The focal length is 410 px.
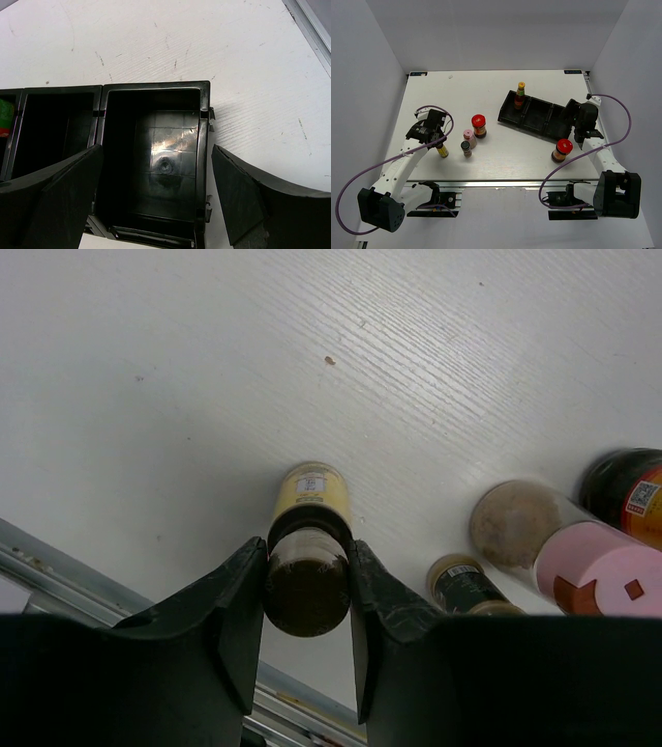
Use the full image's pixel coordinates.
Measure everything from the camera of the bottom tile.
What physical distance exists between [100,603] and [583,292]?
38.6cm

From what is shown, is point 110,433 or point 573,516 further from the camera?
point 110,433

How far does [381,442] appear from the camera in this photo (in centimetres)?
26.5

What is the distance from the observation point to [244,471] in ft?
0.881

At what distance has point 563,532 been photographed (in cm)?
20.1

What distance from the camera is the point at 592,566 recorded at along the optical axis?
0.571ft

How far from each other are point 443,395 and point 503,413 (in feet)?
0.133

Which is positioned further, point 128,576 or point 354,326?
point 128,576

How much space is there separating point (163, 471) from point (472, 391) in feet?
0.680

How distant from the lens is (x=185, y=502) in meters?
0.273

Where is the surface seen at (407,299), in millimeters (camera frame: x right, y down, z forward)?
(51, -122, 244)

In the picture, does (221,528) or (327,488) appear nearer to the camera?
(327,488)

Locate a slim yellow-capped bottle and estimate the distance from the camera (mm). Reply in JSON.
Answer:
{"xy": [308, 561], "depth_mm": 127}

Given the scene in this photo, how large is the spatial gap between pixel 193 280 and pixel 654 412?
0.993ft

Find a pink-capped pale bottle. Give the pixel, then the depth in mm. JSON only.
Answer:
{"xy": [584, 572], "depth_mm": 175}

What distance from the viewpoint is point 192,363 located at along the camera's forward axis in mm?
252

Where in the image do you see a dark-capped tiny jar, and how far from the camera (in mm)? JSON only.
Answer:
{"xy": [470, 586], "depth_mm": 244}

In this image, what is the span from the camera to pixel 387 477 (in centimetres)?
27.0

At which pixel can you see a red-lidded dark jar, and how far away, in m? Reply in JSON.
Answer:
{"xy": [625, 493], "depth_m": 0.233}

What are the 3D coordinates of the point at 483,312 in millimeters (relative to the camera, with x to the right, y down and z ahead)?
(97, -116, 246)

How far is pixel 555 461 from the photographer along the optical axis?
0.882 ft
